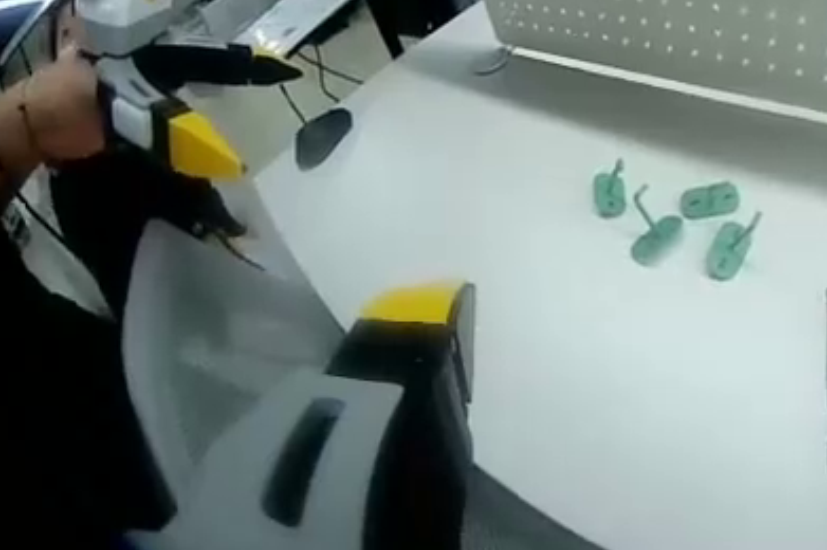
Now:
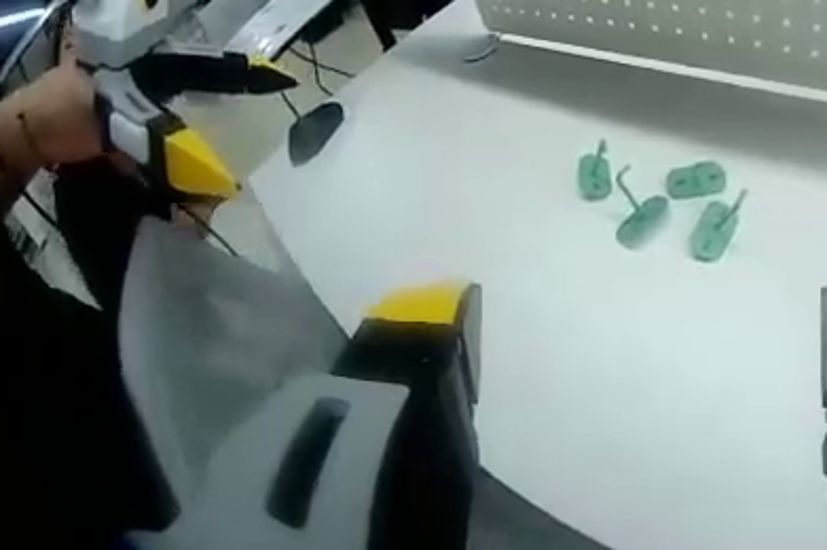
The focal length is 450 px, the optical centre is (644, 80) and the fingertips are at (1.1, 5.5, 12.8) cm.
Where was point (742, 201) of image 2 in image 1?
[757, 222]
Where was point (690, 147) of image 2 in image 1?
[703, 167]
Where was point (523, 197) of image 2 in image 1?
[536, 212]
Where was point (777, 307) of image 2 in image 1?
[784, 324]
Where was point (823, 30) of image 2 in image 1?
out of view
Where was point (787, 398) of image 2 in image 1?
[792, 407]
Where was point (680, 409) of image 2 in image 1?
[690, 421]
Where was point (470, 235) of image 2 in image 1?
[482, 246]
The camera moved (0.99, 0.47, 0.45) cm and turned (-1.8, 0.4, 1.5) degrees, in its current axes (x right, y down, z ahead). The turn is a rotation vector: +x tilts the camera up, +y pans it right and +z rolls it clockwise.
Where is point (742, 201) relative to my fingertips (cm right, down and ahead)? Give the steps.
Match in image 1: (757, 222)
Lens distortion: too large to triangulate
Estimated depth ≈ 31.4 cm
Right of the camera ≈ 7.1 cm
Down from the camera ≈ 8.9 cm
From the fingertips = (right, down, depth) - fingertips = (7.1, 8.9, 31.4) - (1.1, 5.5, 12.8) = (6.0, 3.4, 18.6) cm
Is that point where the fingertips would close? no
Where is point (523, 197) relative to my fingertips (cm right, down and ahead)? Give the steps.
Match in image 1: (536, 212)
Lens distortion: small
Corrected for the turn = (536, 212) rotated by (1.8, -0.4, -1.5) degrees = (537, 200)
Parallax in x = 537 - 523 = 14 px
Pixels from centre = 537 - 644 = -107 px
Depth = (focal length * move right - pixels from centre * move ahead) / parallax = (450 * 0.99 - (-107) * 0.45) / 14 = (445.5 - (-48.15)) / 14 = 493.65 / 14 = 35.3 cm
Right of the camera ≈ -10.0 cm
Down from the camera ≈ 9.7 cm
From the fingertips = (right, down, depth) - fingertips = (-10.0, 9.7, 35.3) - (1.1, 5.5, 12.8) = (-11.1, 4.2, 22.5) cm
Is that point where the fingertips would close? no
